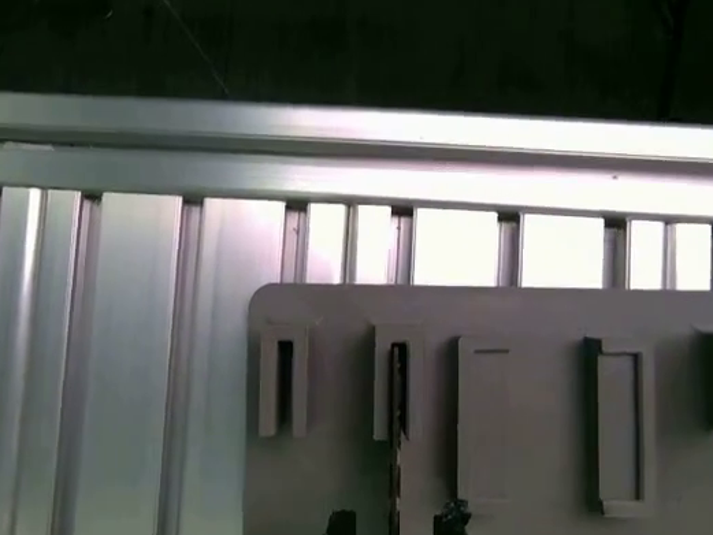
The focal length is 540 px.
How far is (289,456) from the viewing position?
19.1 cm

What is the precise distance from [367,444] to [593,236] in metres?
0.113

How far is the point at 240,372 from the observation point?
0.643ft

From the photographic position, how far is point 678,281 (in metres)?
0.204

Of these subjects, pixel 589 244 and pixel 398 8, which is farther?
pixel 398 8

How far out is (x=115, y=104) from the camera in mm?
200

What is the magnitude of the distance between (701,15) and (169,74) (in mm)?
1004

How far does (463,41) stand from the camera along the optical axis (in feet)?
3.365

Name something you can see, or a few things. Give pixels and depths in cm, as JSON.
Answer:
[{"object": "grey holder", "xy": [515, 319], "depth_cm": 19.4}]

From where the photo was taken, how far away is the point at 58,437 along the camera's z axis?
7.60 inches

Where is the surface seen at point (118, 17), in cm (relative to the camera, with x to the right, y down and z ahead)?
(-45.6, -47.9, 101.9)

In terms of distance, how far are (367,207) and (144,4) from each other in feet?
3.391

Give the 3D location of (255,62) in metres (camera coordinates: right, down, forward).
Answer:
(-0.191, -0.385, 1.013)

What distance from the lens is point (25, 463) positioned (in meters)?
0.192

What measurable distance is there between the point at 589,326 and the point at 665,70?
3.426 feet

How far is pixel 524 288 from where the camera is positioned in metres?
0.195

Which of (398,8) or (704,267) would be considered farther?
(398,8)

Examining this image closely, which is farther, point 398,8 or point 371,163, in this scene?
point 398,8
